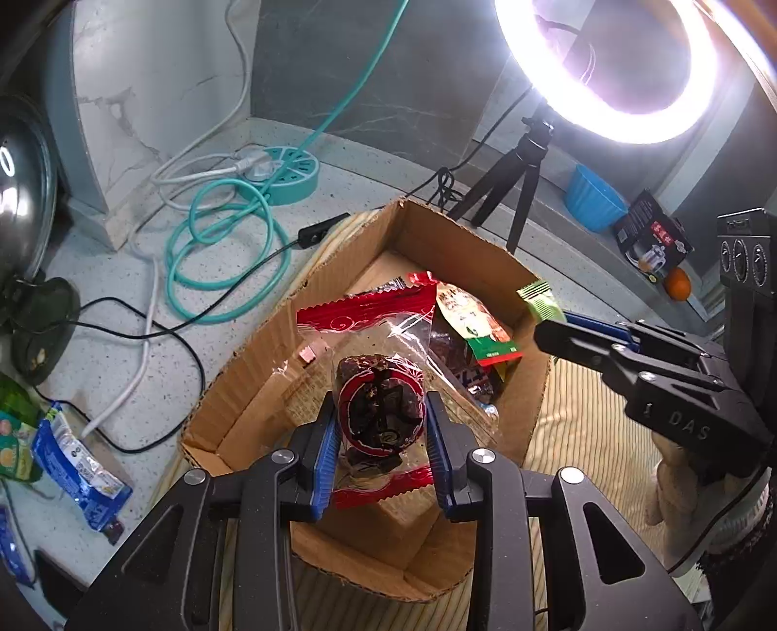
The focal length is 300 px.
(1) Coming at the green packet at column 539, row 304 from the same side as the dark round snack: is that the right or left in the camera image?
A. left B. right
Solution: A
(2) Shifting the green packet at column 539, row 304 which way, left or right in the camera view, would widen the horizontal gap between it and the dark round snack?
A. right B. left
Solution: A
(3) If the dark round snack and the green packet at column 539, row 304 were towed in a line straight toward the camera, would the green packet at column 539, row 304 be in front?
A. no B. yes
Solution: A
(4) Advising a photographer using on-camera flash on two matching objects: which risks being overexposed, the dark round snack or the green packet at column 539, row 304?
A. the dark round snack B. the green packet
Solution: A
